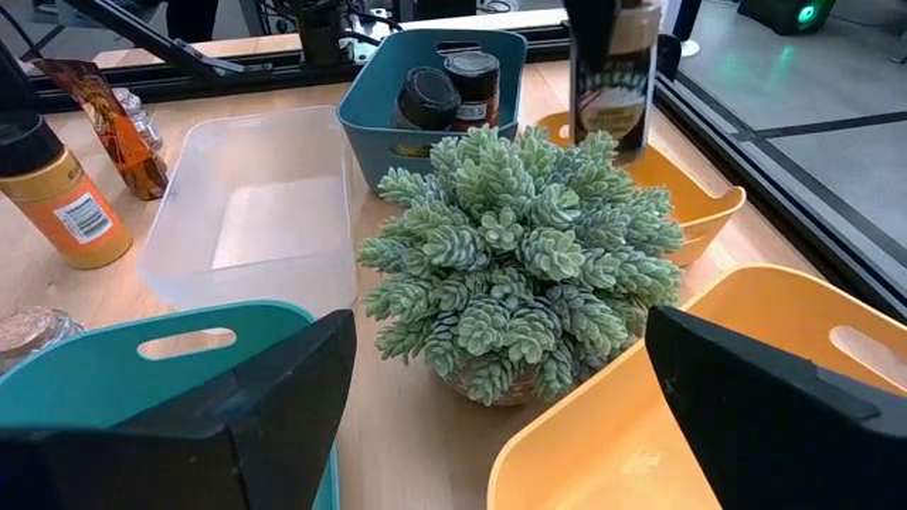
[request] If I slice the image with a vertical cut through the gripper, which piece, left or right, would contain the amber packet at (77, 77)? Answer in JSON.
[reply] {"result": "left"}
[request] To stretch a string straight from the camera to one object, which needs the shorter string, the green spiky plant or the amber packet at (77, 77)? Answer in JSON.
[reply] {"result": "the green spiky plant"}
[request] Suppose someone insists the black cap at (30, 142) is not farther from the camera than the green spiky plant. Are they right or wrong? Answer in JSON.
[reply] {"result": "wrong"}
[request] Relative to the black cap at (30, 142), is steering to the right a move toward or away from it? Answer in JSON.
[reply] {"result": "away from"}
[request] In the camera's view, which way, right or left, should the amber packet at (77, 77) be pushed to move it away from the gripper? Answer in JSON.
[reply] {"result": "left"}
